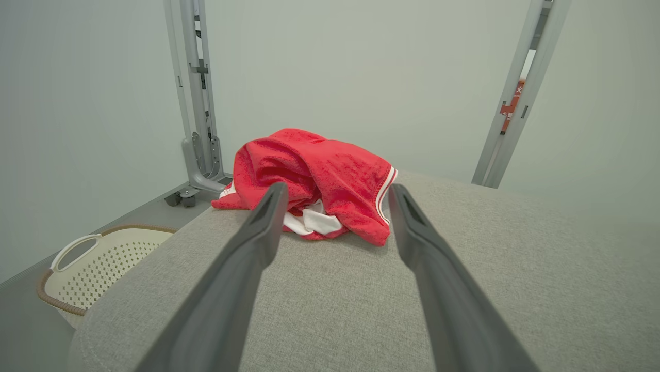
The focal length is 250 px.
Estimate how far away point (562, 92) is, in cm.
63.6
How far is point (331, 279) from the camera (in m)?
0.267
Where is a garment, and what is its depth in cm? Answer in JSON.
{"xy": [319, 180], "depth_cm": 28.5}
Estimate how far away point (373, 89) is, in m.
0.785
